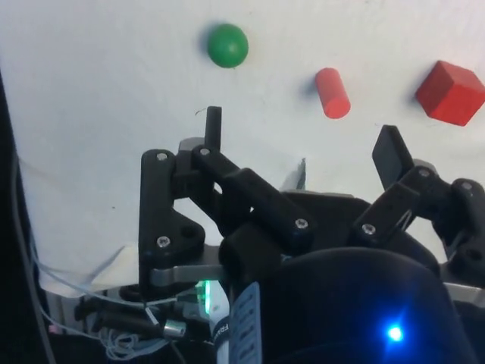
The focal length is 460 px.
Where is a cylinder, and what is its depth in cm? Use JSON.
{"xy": [336, 104], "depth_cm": 49.2}
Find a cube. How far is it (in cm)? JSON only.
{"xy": [450, 95], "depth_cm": 50.5}
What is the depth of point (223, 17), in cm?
48.4
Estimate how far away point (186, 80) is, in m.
0.533
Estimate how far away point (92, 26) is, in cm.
48.6
